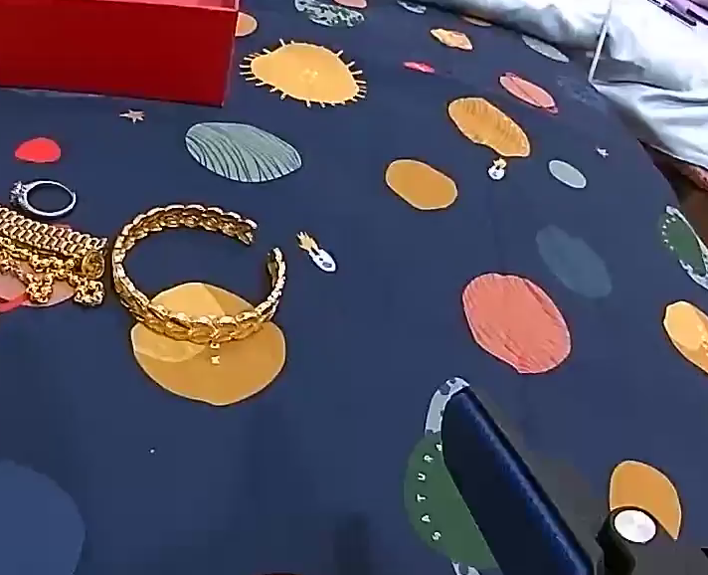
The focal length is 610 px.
**Estimate the real-world distance between point (318, 224) and point (245, 142).**
About 0.057 m

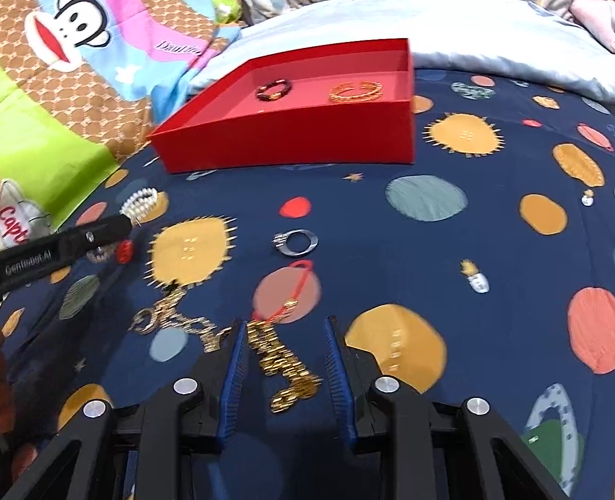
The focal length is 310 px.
**Estimate the real-world distance between point (363, 384) and point (290, 22).**
About 1.003 m

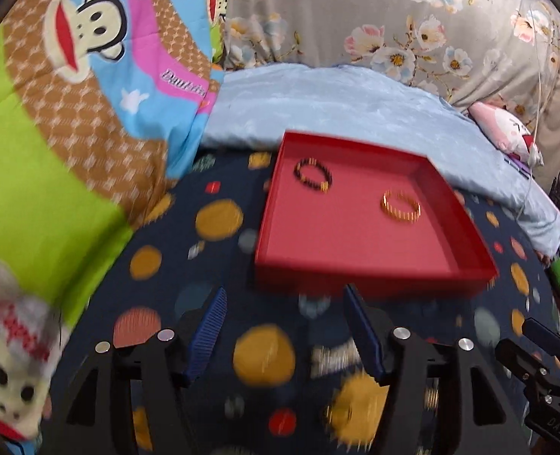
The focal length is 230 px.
**Estimate the real-world distance between point (385, 113) and point (357, 169).**
About 0.317 m

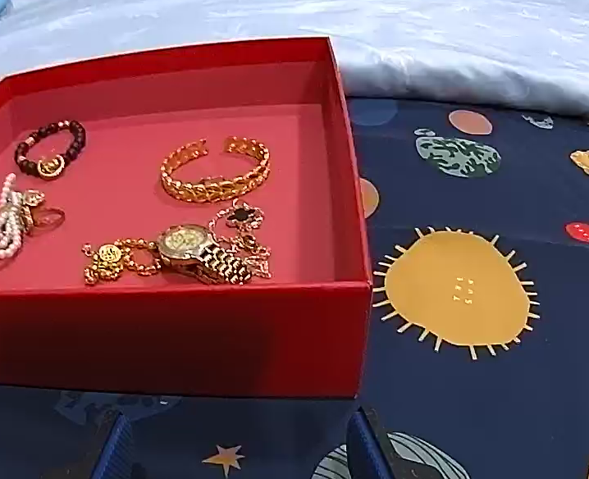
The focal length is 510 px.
**Estimate the real-world distance between point (44, 459) and point (2, 279).**
About 0.109 m

